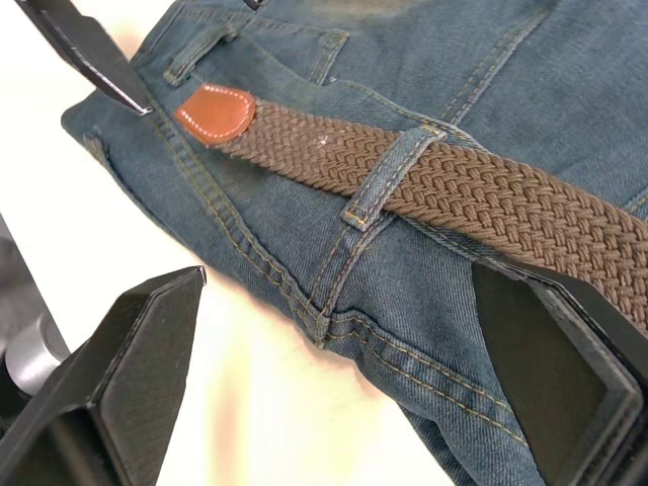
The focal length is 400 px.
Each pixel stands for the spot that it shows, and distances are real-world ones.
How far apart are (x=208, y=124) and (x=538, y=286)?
0.154m

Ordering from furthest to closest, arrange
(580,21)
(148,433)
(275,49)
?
(275,49)
(580,21)
(148,433)

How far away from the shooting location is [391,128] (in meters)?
0.161

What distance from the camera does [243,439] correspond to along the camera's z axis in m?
0.163

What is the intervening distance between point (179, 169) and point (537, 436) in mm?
190

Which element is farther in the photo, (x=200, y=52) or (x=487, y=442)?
(x=200, y=52)

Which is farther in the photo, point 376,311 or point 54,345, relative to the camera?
point 54,345

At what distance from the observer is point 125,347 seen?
0.064m

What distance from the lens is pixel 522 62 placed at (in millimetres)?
169

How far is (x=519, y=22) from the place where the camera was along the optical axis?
0.176 m

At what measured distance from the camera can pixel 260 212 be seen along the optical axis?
174 mm

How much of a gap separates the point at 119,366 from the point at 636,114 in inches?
7.34

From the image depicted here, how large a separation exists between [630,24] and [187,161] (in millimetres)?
207

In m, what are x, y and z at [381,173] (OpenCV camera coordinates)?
(0.021, -0.024, 0.148)

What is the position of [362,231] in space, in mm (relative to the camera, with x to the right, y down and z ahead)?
(14, -3, 146)

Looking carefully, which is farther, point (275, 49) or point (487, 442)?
point (275, 49)

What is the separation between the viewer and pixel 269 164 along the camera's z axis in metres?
0.170

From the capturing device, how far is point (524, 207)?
4.98 inches

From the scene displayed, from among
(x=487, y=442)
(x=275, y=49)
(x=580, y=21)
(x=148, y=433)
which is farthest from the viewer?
(x=275, y=49)

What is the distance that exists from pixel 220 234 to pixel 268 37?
128mm

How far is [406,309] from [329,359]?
0.050 meters

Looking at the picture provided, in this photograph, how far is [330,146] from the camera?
0.540 feet

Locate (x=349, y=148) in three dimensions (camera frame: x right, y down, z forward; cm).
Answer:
(1.1, -3.7, 16.1)
